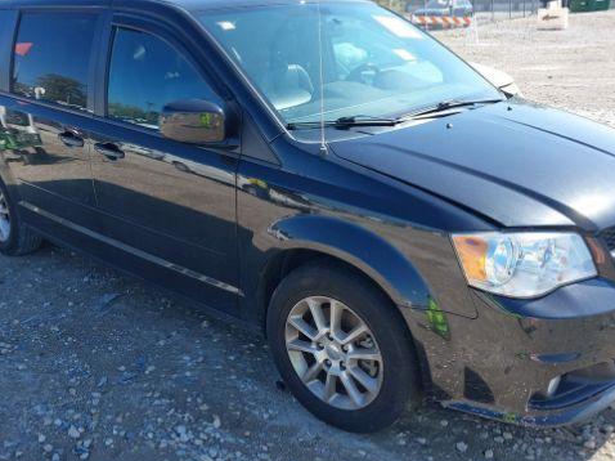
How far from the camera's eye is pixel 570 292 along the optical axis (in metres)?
2.46

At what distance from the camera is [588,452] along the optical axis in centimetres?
291

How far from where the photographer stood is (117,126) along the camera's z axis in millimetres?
3722

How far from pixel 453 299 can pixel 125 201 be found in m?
2.10

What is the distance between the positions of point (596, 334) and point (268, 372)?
1.73 m

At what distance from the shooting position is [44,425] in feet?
10.6

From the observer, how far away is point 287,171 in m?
2.95

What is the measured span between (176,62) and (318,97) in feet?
2.50

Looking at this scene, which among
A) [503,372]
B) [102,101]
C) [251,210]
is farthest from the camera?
[102,101]

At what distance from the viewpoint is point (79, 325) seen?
4.18 m

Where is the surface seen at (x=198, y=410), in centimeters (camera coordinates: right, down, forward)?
(-54, 90, 328)

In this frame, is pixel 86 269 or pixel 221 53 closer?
pixel 221 53

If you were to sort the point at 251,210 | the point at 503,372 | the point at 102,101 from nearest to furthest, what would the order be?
the point at 503,372 < the point at 251,210 < the point at 102,101

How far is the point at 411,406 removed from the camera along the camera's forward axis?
2.83 meters

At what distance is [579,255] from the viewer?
2.50 m

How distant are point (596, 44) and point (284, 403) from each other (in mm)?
20214

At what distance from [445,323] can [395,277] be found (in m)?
0.26

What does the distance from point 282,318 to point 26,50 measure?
9.26 ft

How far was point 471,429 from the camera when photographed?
3084 mm

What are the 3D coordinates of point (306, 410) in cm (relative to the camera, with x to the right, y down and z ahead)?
(0, 87, 322)

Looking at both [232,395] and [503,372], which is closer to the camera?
[503,372]

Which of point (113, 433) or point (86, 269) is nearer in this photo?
point (113, 433)

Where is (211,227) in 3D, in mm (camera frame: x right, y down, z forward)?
(-489, -16, 3348)
